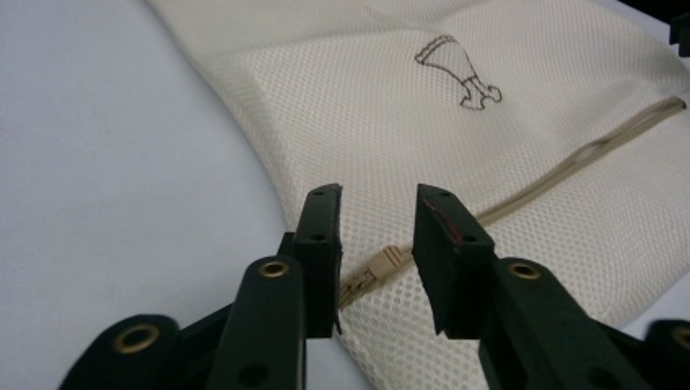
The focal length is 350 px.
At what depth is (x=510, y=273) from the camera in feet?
0.23

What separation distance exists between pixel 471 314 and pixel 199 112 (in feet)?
0.70

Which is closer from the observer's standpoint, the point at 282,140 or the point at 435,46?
the point at 282,140

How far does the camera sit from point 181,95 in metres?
0.24

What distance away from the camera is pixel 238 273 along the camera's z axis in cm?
16.9

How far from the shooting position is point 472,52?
0.33 m

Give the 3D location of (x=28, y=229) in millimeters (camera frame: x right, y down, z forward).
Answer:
(-151, 17, 167)

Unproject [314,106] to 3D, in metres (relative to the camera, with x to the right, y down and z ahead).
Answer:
(-0.020, -0.059, 0.234)

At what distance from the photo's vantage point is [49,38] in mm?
258

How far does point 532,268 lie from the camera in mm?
72

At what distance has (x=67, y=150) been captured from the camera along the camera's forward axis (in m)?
0.20

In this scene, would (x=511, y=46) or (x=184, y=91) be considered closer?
(x=184, y=91)

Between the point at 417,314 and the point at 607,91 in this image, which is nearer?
the point at 417,314

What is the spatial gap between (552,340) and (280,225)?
0.496 ft

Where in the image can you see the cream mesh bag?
(489,106)

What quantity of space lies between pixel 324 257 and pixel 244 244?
0.368 ft

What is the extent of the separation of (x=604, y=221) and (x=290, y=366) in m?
0.24

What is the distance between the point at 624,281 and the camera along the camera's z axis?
0.20m
